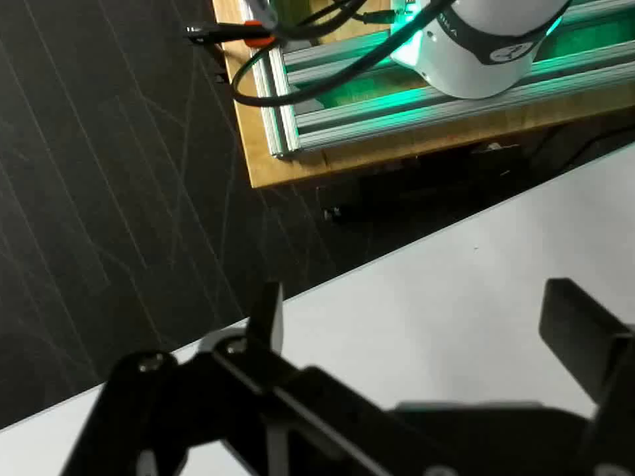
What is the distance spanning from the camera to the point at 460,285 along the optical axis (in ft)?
1.685

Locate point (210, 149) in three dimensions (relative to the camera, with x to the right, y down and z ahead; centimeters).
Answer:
(-36.1, -29.9, 163.5)

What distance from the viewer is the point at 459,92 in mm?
554

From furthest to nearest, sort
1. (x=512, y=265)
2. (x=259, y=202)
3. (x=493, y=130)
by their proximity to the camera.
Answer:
(x=259, y=202) > (x=493, y=130) > (x=512, y=265)

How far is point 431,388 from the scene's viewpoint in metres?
0.516

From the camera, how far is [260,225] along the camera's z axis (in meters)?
1.616

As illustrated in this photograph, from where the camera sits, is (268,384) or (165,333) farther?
(165,333)

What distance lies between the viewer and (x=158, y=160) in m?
1.656

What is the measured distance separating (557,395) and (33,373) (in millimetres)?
1767

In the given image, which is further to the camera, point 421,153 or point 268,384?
point 421,153

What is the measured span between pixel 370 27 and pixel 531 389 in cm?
44.7

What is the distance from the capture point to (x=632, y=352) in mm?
111

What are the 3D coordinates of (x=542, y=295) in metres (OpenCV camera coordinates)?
(0.234, 0.060, 0.503)

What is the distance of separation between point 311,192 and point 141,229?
0.597 meters

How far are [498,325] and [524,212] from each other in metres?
0.122

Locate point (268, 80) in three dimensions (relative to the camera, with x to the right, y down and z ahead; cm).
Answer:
(-6.0, -19.1, 59.0)

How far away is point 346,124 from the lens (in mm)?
585

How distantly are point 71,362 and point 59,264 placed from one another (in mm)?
345

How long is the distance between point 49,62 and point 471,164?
1.470 meters

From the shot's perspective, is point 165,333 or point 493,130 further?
point 165,333

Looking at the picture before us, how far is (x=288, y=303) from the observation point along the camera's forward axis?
0.538 meters

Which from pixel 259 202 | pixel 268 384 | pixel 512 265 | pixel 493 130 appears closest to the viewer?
pixel 268 384

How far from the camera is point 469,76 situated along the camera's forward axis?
0.517 metres
